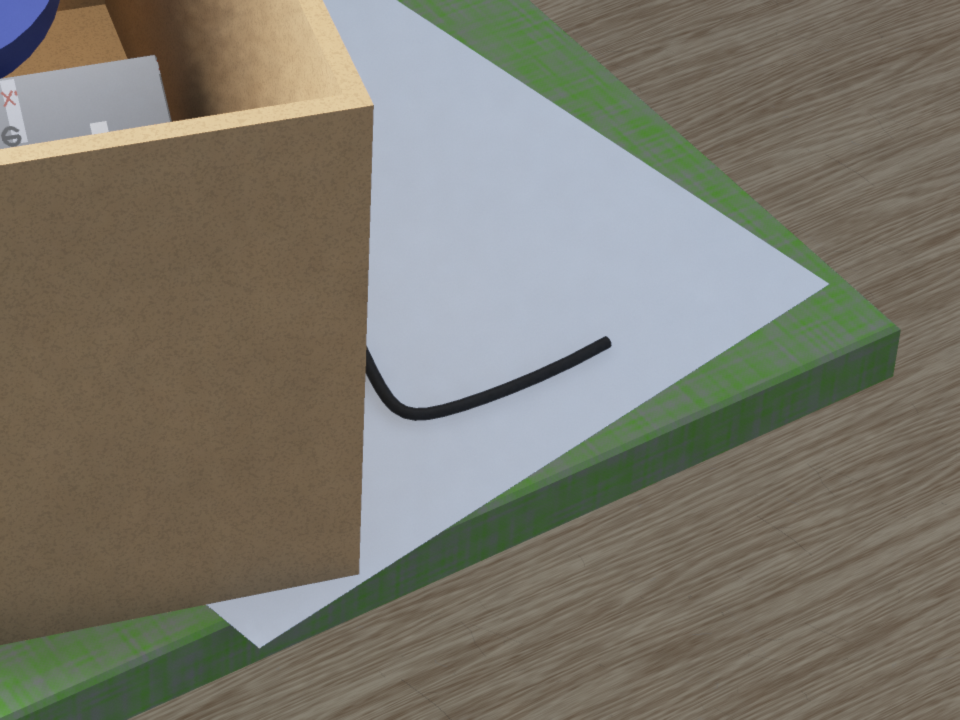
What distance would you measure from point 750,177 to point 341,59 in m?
1.761

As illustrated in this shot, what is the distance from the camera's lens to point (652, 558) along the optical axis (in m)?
2.568

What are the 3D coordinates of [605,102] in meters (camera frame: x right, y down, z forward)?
(0.055, -0.113, 1.526)

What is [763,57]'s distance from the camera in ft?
9.972

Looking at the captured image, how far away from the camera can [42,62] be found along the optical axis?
5.001 feet

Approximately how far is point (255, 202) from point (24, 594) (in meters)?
0.184

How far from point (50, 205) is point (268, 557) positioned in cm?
19.7

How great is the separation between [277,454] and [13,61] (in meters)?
0.221

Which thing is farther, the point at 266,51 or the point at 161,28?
the point at 161,28

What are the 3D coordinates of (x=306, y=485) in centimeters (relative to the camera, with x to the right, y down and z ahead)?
(-6.3, 4.5, 126.2)

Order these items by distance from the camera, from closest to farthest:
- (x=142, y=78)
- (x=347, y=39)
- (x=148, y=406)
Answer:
(x=148, y=406) → (x=142, y=78) → (x=347, y=39)

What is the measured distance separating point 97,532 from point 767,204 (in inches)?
66.73

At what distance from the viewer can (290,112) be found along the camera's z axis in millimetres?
1151

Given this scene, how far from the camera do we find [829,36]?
3.067 metres

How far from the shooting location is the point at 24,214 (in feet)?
3.738

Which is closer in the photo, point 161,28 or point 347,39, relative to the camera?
point 161,28

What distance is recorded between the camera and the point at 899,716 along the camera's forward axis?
2.461 m

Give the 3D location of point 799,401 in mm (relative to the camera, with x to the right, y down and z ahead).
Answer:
(129, 17, 1412)

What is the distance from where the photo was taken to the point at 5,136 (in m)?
1.349

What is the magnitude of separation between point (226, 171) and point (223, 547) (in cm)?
17.4

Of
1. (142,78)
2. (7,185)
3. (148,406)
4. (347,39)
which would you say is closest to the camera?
(7,185)

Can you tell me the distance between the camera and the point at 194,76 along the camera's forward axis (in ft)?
4.573

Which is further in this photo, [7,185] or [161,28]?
[161,28]
